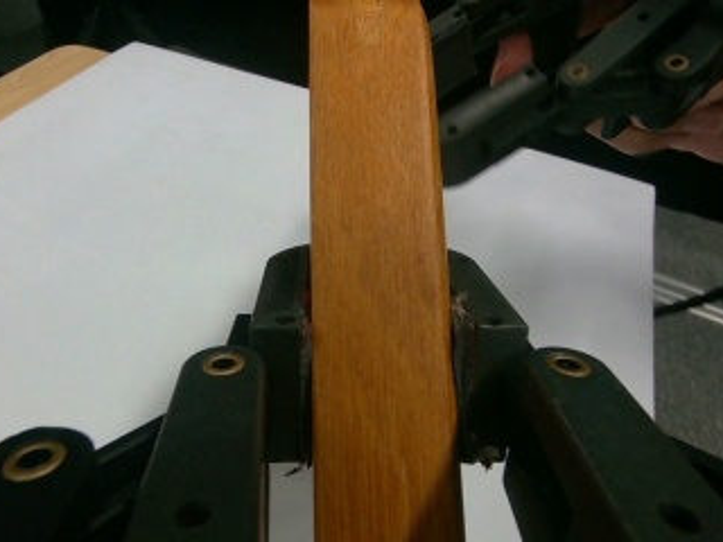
The spot at (x=554, y=366) sits 3 inches from the camera.
The actual distance between the spot at (x=360, y=344) and the spot at (x=554, y=366) is close to 1 inch.
The z-distance from the camera to the spot at (x=455, y=500) is 3 inches.
The camera sees the spot at (x=358, y=394) at a depth of 3 inches.
